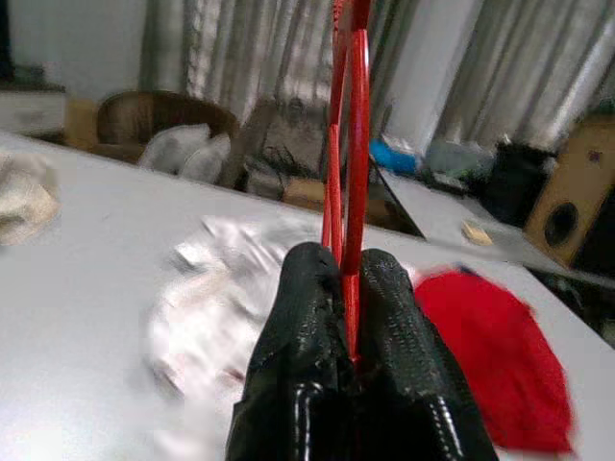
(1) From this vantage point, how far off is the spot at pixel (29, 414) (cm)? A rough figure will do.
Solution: About 26 centimeters.
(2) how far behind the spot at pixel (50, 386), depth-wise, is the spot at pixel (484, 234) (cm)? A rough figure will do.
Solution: About 60 centimeters.
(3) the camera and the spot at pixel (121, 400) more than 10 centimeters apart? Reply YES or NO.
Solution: YES.
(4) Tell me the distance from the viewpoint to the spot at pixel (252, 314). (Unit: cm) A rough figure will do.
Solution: About 37 centimeters.
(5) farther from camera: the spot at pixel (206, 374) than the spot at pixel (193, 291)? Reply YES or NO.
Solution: NO.
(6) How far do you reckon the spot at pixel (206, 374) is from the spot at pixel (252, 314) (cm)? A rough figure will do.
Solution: About 8 centimeters.
